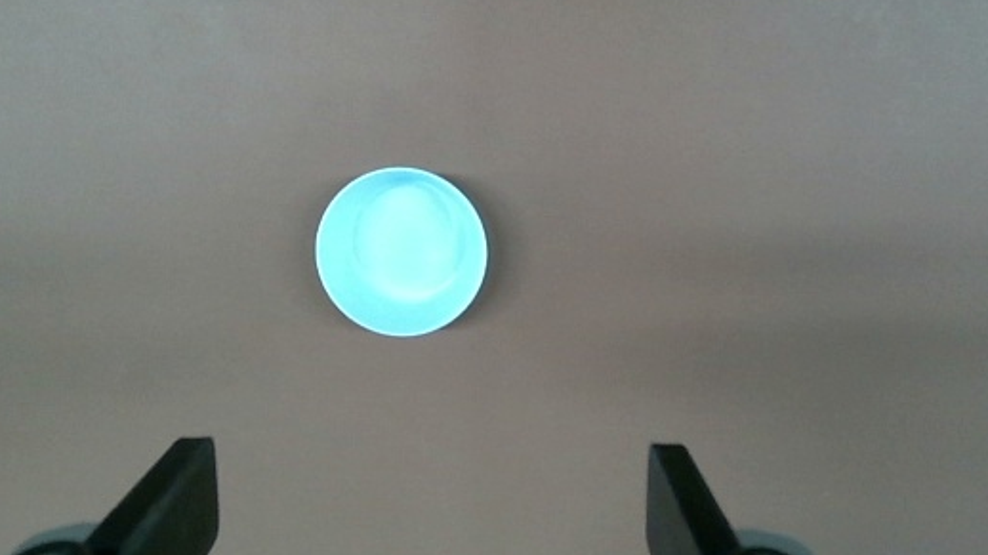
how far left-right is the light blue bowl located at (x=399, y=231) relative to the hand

Left by 5.1 centimetres.

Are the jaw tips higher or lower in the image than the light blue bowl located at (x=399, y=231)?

Lower.

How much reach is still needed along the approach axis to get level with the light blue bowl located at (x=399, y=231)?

Approximately 39.0 centimetres.

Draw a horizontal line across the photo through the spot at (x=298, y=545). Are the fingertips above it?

Yes.

